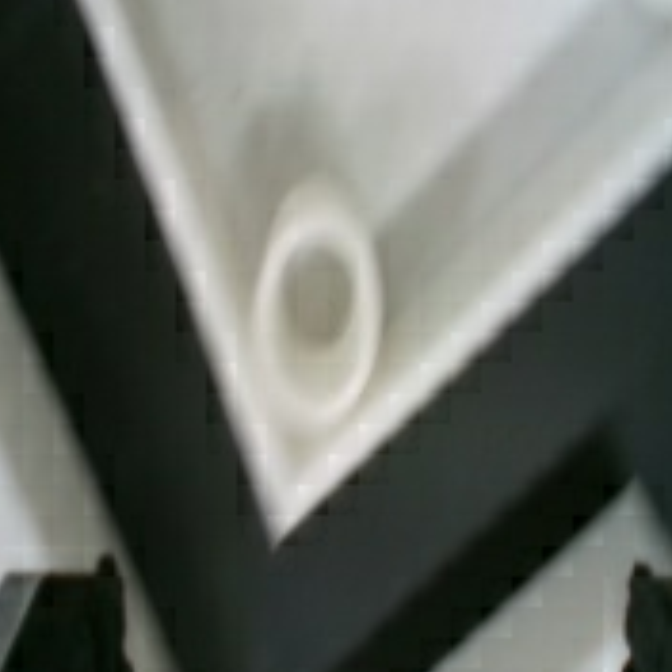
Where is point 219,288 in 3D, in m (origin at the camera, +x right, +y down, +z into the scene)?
(-0.036, -0.008, 0.187)

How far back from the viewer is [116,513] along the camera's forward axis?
0.207m

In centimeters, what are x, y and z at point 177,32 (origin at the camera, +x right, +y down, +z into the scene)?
(-4.8, -5.1, 18.0)

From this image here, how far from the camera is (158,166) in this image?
0.176 meters

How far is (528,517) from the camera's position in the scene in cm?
21.5

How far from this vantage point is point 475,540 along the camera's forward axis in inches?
8.48

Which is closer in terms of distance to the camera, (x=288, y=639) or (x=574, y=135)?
(x=574, y=135)

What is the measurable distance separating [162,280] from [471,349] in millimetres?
101

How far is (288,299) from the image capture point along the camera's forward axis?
0.190 metres

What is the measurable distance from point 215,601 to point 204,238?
0.250 feet

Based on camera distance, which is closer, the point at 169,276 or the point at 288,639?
the point at 169,276

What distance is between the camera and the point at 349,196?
0.623 ft

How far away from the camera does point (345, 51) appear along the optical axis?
18.3 centimetres

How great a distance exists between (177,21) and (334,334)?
72mm

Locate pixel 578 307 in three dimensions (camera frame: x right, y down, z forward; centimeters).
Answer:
(8.1, -0.5, 20.2)

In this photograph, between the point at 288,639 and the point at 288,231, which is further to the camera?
the point at 288,639

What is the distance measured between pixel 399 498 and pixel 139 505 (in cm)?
8.9

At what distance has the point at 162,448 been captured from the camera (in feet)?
0.670

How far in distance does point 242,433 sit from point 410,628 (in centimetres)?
7.3

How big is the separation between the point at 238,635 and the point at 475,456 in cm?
9.1

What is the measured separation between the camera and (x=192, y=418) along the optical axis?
7.98 inches
